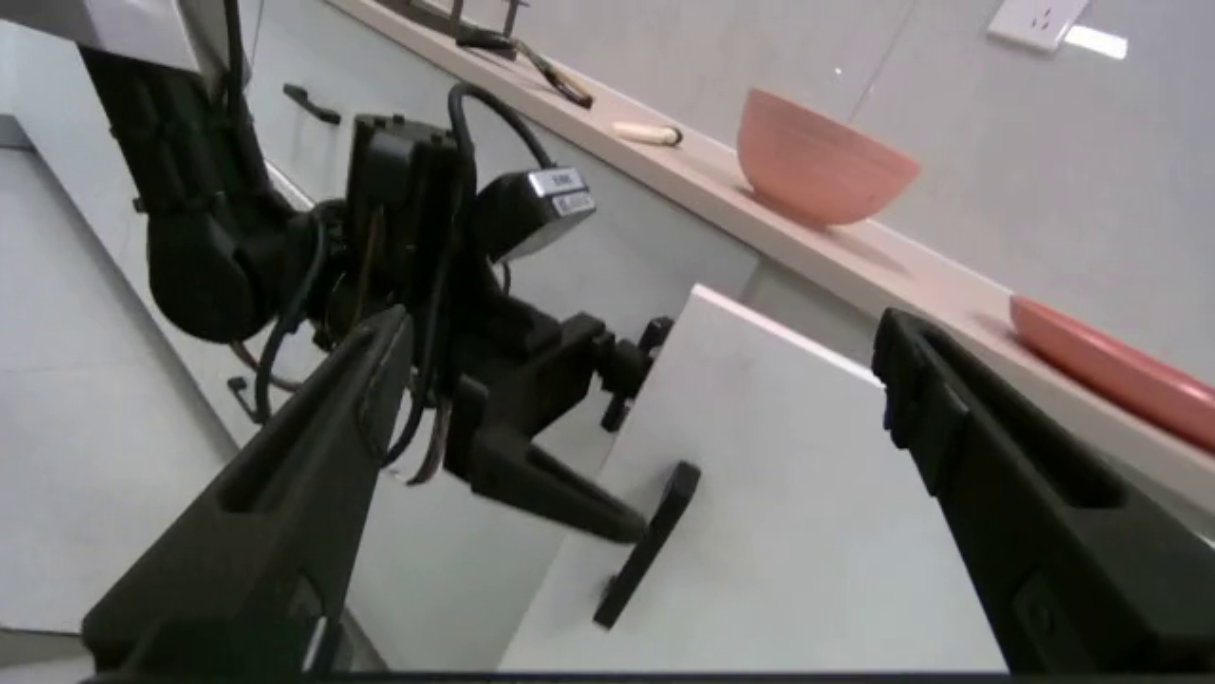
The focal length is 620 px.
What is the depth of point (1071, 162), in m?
0.76
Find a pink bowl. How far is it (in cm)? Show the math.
Pixel: (817, 164)
Edges: (739, 132), (889, 201)
Size in pixels = sqrt((889 - 739)**2 + (201 - 132)**2) = 165 px
Real size ~ 12.4 cm
Distance from the camera = focal length * real size / size in pixels = 620 * 12.4 / 165 = 46.6 cm
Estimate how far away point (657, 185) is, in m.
0.44
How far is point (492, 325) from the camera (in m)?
0.28
